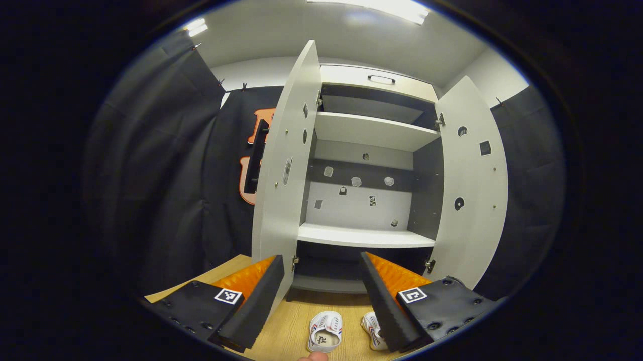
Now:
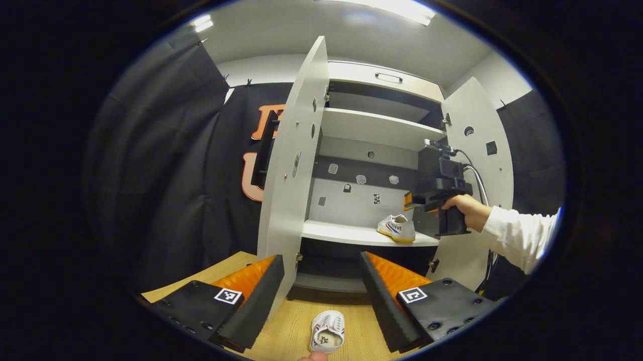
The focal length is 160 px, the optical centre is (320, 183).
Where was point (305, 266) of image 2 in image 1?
[302, 268]
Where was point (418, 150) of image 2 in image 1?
[413, 151]
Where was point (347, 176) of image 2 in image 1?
[342, 178]
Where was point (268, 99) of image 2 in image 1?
[263, 103]
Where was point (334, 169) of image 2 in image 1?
[330, 172]
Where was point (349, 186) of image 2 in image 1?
[344, 188]
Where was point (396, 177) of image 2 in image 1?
[391, 179]
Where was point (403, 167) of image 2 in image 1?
[398, 168]
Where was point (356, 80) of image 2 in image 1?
[349, 83]
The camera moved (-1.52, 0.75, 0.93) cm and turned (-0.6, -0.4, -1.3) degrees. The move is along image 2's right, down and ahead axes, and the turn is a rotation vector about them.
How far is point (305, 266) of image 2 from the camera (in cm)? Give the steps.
In image 1: (302, 268)
Lens distortion: too large to triangulate
Estimated depth ≈ 53.9 cm
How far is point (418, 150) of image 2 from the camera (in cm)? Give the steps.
In image 1: (413, 151)
Lens distortion: too large to triangulate
Estimated depth ≈ 68.1 cm
